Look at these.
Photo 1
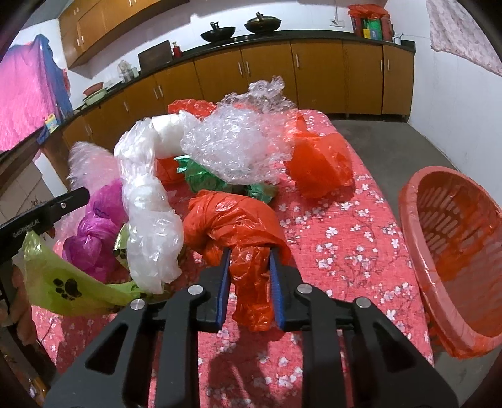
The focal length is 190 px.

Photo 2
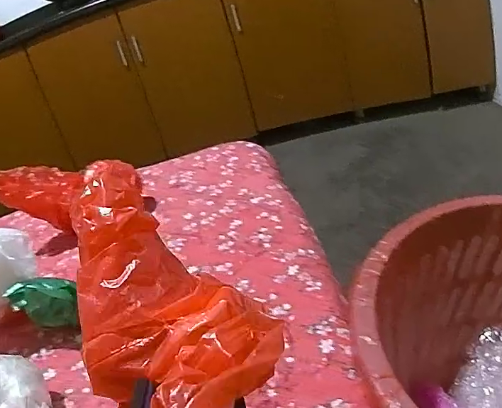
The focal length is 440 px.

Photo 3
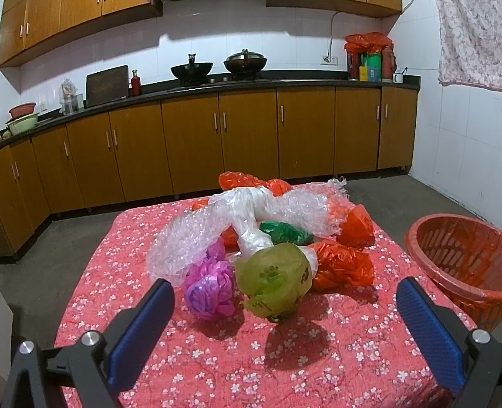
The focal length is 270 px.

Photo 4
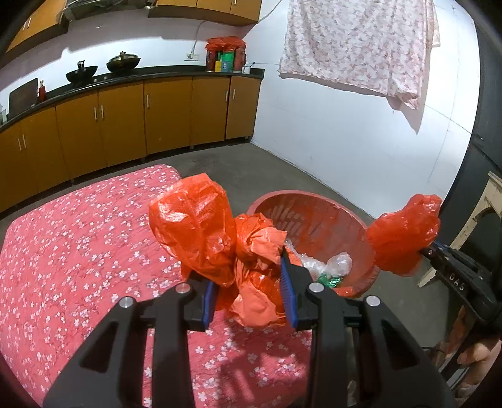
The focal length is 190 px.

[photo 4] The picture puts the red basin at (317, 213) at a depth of 463 mm.
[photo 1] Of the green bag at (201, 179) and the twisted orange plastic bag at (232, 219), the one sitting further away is the green bag.
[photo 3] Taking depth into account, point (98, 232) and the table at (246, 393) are 1718 mm apart.
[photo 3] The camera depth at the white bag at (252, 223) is 363 mm.
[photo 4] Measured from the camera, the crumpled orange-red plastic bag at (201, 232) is 84 mm away.
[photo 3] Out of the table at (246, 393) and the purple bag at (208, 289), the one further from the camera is the purple bag.
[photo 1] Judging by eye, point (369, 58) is 996 mm from the camera.
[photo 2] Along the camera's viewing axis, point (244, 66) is 1641 mm out.
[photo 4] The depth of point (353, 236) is 398 mm.
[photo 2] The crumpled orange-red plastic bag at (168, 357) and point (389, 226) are 1166 mm apart.
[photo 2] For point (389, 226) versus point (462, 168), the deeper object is point (462, 168).
